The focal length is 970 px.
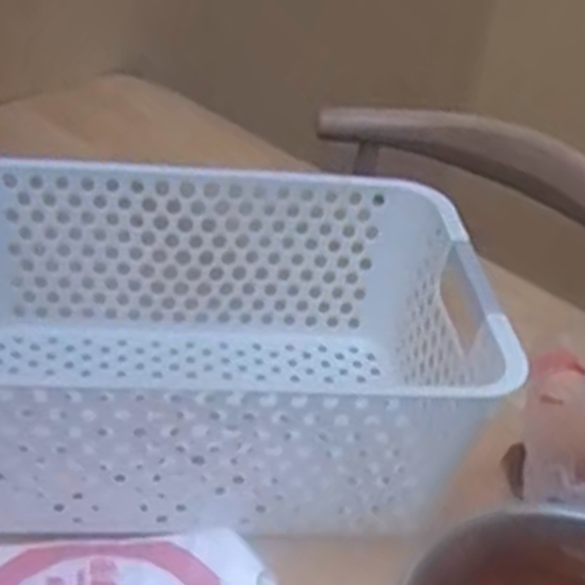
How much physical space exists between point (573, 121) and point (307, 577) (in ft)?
3.502

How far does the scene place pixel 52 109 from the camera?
91.6 cm

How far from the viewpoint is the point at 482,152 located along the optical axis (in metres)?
1.059

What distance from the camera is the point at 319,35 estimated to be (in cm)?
128.7

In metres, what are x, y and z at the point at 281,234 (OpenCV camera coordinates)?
(-0.007, -0.036, 0.625)

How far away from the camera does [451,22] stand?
1.373 meters

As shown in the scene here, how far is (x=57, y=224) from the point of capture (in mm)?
595

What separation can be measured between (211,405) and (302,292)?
104 mm

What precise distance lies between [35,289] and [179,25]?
605 millimetres

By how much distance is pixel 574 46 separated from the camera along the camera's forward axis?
1.388 m

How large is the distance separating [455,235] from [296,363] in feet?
0.446

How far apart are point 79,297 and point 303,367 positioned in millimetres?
152

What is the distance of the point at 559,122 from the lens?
141.1cm

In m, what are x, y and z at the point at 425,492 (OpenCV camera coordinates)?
(0.072, 0.108, 0.518)

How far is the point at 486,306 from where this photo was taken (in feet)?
1.699

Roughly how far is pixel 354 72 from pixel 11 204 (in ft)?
2.723

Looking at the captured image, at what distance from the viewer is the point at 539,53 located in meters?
1.393

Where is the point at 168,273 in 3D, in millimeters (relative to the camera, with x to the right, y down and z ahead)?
(-79, -11, 621)
